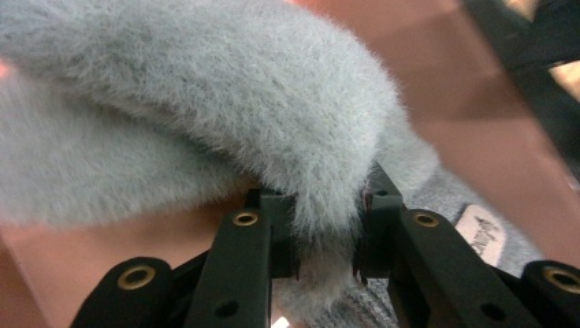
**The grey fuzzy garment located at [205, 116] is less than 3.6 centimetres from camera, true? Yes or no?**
No

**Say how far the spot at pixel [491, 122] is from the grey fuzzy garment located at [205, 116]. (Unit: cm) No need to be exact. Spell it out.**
Twenty-one centimetres

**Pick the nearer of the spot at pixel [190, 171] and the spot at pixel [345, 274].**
The spot at pixel [345, 274]

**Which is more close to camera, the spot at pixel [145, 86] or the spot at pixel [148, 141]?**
The spot at pixel [145, 86]

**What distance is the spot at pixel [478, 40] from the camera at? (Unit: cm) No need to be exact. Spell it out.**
Twenty-three centimetres

